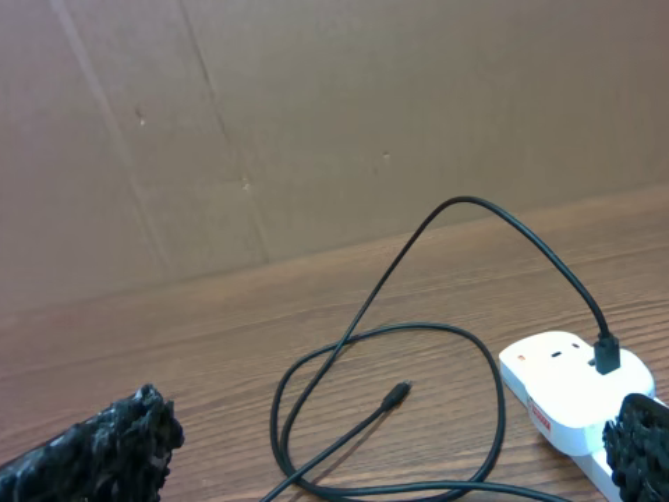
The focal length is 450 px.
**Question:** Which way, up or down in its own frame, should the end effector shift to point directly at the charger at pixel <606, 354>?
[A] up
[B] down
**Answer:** B

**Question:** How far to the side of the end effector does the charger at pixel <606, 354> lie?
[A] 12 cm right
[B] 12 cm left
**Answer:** A

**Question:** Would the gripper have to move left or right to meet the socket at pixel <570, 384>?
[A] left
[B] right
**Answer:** B

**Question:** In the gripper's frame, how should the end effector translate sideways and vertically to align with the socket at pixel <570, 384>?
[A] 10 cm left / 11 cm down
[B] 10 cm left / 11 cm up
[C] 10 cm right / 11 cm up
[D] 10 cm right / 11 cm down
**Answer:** D

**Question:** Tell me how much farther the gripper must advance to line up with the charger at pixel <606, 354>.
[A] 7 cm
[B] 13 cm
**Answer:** B

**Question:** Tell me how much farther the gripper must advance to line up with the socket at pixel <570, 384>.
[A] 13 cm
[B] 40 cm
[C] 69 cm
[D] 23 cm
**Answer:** A

